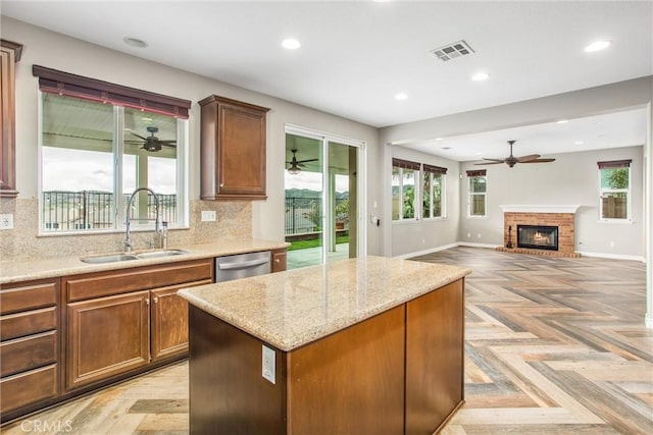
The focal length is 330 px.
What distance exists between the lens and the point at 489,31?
2633 mm

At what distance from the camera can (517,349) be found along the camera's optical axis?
300 cm

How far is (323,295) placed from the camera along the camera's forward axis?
1.51 metres

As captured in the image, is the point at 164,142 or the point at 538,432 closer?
the point at 538,432

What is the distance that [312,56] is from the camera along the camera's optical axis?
10.1ft

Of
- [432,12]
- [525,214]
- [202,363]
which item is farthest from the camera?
[525,214]

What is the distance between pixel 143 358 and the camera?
96.8 inches

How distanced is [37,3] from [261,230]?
2.71m

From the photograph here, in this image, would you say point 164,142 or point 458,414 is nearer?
point 458,414

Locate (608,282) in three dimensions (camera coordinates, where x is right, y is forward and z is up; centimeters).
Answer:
(467, 550, -108)

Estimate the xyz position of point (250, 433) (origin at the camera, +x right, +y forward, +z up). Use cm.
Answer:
(-27, 120, -78)

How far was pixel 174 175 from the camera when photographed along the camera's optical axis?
3.42 meters

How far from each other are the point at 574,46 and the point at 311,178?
322 cm

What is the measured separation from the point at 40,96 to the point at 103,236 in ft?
3.87

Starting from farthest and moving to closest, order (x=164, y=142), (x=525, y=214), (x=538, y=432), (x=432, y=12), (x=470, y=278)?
(x=525, y=214) > (x=470, y=278) > (x=164, y=142) > (x=432, y=12) > (x=538, y=432)

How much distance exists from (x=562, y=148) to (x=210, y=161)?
321 inches

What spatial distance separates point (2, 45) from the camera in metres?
2.18

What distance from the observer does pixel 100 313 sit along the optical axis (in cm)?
225

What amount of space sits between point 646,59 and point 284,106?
3748 millimetres

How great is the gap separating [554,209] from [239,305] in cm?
961

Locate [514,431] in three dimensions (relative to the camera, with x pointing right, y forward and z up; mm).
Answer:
(1097, 1937, -1249)

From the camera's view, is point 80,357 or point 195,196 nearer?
point 80,357

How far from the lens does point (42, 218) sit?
8.46 ft
